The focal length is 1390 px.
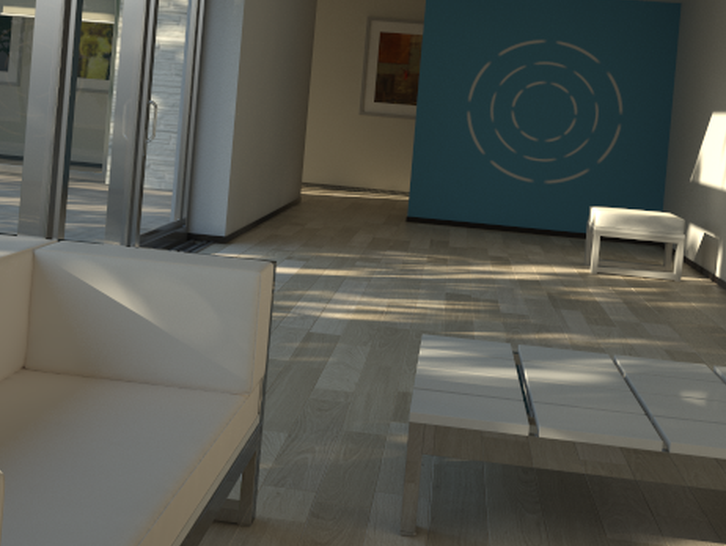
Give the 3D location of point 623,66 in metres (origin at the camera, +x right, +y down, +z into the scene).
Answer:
(2.35, -1.87, 12.77)

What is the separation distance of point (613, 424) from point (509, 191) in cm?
946

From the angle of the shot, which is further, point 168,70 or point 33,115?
point 168,70

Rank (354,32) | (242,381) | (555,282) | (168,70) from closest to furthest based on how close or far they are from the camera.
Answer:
1. (242,381)
2. (168,70)
3. (555,282)
4. (354,32)

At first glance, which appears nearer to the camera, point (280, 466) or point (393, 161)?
point (280, 466)

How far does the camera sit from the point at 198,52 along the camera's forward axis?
948 centimetres

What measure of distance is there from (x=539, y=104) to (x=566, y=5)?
934 mm

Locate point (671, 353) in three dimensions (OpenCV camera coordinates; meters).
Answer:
(1.45, 0.37, 6.81)

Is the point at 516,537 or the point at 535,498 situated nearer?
the point at 516,537

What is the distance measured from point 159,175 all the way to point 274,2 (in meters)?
2.78

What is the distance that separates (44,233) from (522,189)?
776 centimetres

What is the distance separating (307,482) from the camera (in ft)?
12.8

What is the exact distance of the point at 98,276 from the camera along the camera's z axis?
3.17m

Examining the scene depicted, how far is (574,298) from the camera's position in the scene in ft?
28.1

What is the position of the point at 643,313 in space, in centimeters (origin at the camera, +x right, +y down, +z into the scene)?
(158, 22, 814)

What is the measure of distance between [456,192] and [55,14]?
775 cm

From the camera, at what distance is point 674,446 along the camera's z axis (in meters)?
3.46

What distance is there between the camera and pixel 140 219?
776 centimetres

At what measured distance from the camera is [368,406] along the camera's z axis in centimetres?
496

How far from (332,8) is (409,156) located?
2013 mm

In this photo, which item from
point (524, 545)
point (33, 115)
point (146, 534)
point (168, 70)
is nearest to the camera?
point (146, 534)

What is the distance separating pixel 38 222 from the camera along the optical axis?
5639 mm

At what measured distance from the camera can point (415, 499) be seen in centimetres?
352
